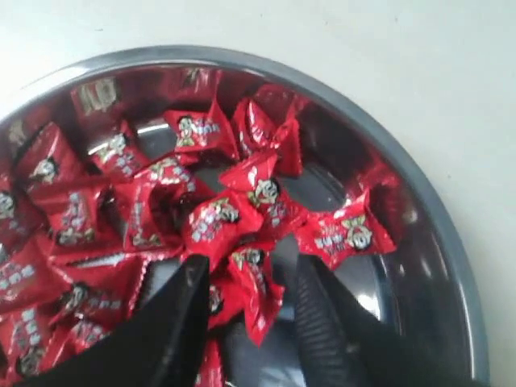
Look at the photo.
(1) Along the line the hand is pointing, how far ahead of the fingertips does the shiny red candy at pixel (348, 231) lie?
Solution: 0.054 metres or so.
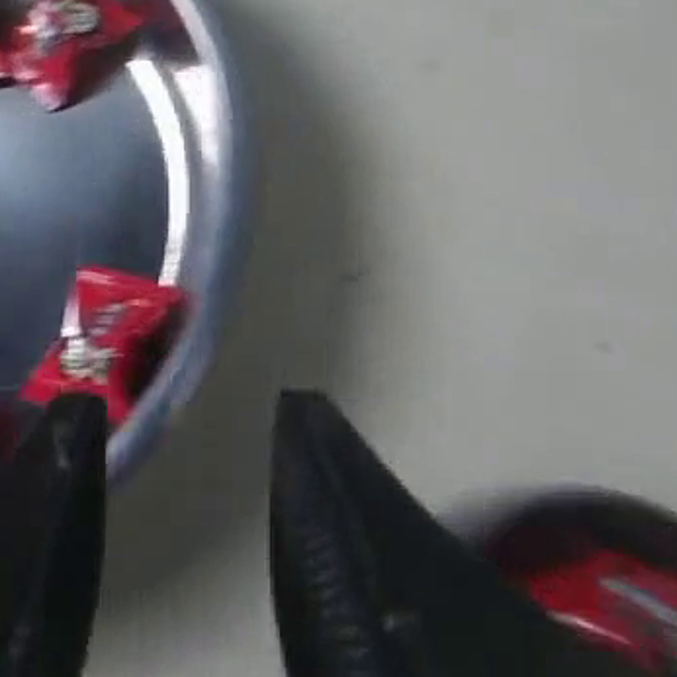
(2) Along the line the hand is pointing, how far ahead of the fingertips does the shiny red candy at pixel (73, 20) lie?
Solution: 0.197 metres or so.
